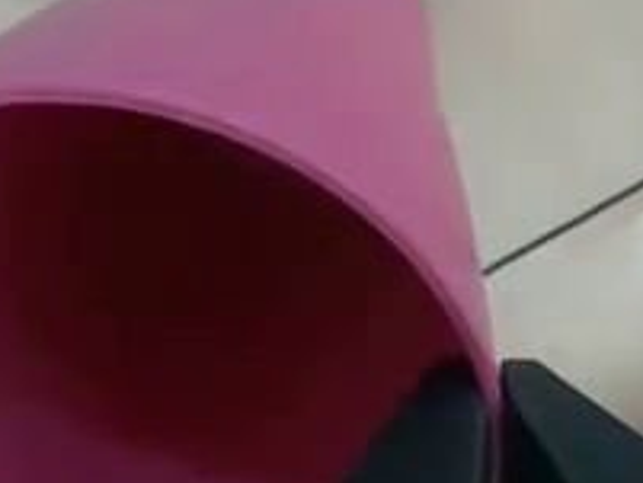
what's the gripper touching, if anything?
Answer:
the rim of a pink cup
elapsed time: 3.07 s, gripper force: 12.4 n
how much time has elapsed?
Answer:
3.07 s
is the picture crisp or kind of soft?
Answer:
it's kind of soft and a bit blurry.
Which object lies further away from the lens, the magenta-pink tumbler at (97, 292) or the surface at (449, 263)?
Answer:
The magenta-pink tumbler at (97, 292).
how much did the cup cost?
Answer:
can't tell its price from a photo.
